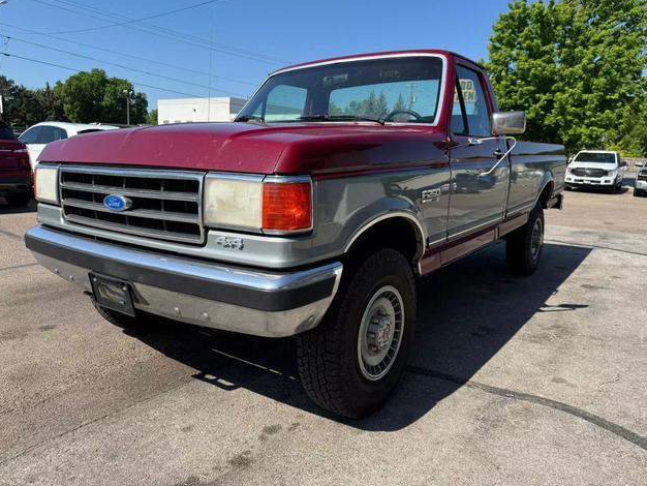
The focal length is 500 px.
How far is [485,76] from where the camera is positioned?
4396 millimetres

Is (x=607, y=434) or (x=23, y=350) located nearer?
(x=607, y=434)

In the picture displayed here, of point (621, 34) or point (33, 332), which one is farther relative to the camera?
point (621, 34)

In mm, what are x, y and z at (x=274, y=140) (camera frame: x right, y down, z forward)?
(-206, -432, 2109)

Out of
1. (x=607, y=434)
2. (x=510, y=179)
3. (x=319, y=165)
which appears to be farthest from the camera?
(x=510, y=179)

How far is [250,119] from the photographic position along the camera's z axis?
3.81 m

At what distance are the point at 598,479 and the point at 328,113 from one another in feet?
9.22

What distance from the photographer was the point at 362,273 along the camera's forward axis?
2408 mm

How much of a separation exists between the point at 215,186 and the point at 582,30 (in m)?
26.4

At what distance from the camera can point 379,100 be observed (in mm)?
3579

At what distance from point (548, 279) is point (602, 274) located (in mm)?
875

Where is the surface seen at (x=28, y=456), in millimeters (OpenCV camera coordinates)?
(-1326, 959, 2261)

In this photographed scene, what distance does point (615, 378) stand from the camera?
319 cm

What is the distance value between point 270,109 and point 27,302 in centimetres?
269

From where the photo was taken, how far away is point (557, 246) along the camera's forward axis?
7.94m

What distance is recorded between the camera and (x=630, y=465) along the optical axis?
7.50 feet

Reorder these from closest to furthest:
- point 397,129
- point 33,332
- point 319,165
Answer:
point 319,165, point 397,129, point 33,332

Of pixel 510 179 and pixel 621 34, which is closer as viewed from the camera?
pixel 510 179

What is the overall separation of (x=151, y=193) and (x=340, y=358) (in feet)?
3.83

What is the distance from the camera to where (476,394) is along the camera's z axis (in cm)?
293

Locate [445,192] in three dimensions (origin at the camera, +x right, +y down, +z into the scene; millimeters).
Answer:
(783, -321, 3209)

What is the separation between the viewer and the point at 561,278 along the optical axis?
5.83m

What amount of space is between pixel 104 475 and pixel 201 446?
16.6 inches
